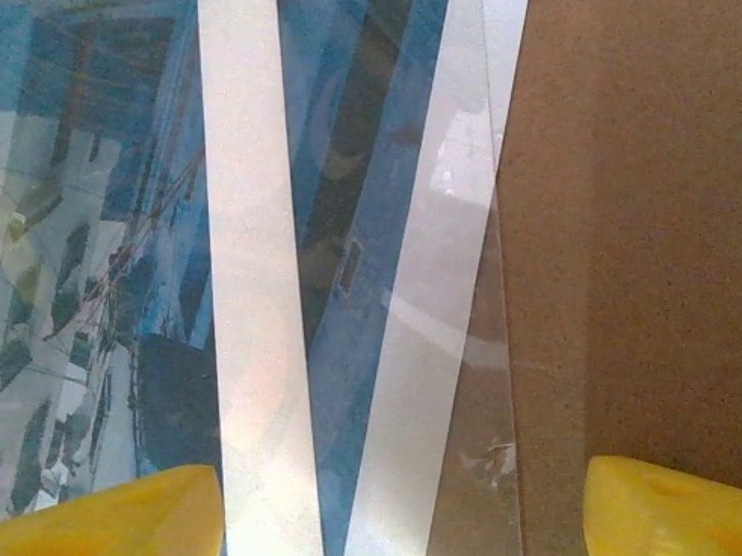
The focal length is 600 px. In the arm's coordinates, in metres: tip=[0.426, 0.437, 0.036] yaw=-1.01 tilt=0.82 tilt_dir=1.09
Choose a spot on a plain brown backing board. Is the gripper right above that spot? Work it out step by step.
Plain brown backing board: at (659, 206)
Spot straight below the gripper: (437, 482)
Offset right in the image ~ 0.041 m
Offset up in the image ~ 0.043 m
Image right, in the arm's axes = (cos(yaw), sin(yaw)) = (cos(-1.01), sin(-1.01)) = (0.532, -0.847)
Image up, in the arm's axes = (-sin(yaw), cos(yaw)) = (0.847, 0.532)
Move = offset right * image right + offset up * image up = 0.041 * (0.532, -0.847) + 0.043 * (0.847, 0.532) = (0.058, -0.012) m
Target = tip + move = (0.426, 0.437) + (0.058, -0.012) = (0.484, 0.425) m
Distance to move = sqrt(0.058**2 + (-0.012)**2) = 0.059 m
Lined up (within 0.02 m)? 0.059 >= 0.02, so no
